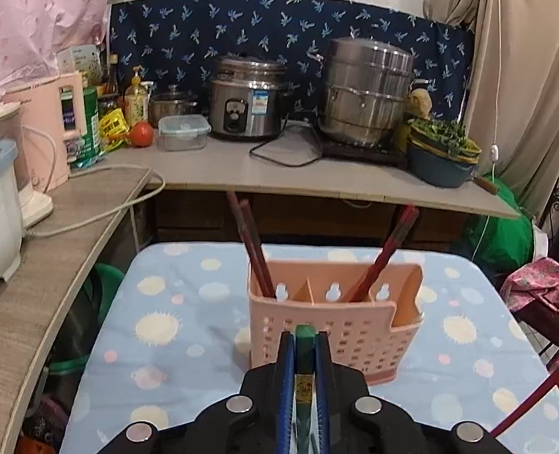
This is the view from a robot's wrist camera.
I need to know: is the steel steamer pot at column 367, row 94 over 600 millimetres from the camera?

Yes

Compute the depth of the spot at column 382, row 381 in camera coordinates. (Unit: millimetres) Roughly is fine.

361 millimetres

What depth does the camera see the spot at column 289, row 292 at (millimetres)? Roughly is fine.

352 millimetres

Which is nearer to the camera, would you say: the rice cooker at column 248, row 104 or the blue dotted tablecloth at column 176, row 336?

The blue dotted tablecloth

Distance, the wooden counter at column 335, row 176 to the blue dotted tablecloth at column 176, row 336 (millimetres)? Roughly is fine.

596 millimetres

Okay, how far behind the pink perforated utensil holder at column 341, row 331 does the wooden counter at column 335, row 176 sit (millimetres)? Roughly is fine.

550 millimetres

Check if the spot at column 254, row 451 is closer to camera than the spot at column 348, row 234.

Yes

